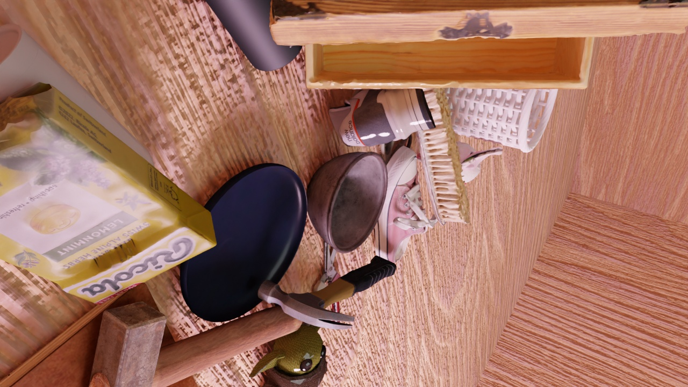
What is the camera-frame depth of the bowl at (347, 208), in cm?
69.0
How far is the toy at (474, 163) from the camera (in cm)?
100.0
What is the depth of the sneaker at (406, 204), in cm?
86.1
